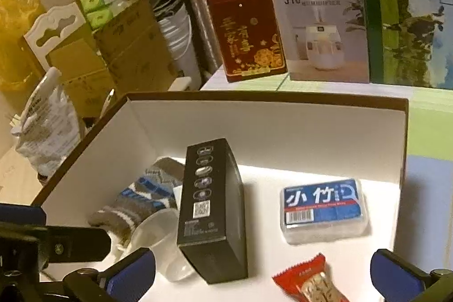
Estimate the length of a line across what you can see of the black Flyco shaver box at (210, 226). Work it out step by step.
Real span ≈ 14.5 cm
Edges: (206, 142), (214, 283)
Apparent span = √((214 − 206)² + (283 − 142)²) = 141 px
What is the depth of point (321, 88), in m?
0.518
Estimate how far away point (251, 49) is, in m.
0.534
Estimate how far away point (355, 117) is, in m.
0.309
